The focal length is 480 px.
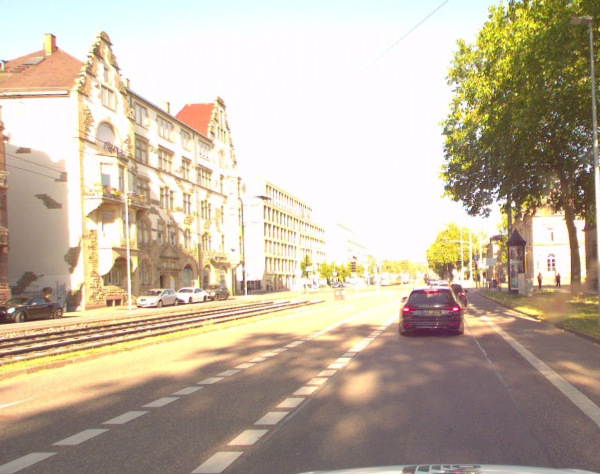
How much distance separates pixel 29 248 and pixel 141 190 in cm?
1045

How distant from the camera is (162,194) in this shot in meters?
53.1

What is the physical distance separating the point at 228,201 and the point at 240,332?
2032 inches

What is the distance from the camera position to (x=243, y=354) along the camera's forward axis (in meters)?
11.0

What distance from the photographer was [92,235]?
42672 mm

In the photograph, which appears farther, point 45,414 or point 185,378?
point 185,378

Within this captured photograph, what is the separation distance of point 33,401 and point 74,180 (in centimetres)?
3702

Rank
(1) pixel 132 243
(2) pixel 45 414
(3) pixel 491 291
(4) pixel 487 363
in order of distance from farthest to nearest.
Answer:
(1) pixel 132 243
(3) pixel 491 291
(4) pixel 487 363
(2) pixel 45 414

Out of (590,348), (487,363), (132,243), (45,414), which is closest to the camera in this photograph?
(45,414)

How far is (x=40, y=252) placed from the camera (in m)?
42.3

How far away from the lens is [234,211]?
67.2m

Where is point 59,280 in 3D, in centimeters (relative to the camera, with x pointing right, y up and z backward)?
(-1664, -339, -4169)

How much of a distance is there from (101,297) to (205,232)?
755 inches

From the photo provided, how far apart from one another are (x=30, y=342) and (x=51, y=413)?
39.1 ft

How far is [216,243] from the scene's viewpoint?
63.3 meters

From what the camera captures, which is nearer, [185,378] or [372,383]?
[372,383]

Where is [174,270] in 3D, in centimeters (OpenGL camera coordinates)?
(-1158, -354, -5370)

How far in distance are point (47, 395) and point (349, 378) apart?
13.5 ft

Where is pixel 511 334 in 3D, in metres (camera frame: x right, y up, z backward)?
(6.00, -2.69, -12.61)

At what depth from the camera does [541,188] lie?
29319 mm

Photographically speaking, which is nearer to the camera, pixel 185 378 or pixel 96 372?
pixel 185 378

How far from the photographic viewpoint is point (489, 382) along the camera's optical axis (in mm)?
6639

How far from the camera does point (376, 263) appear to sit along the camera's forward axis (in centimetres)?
5759
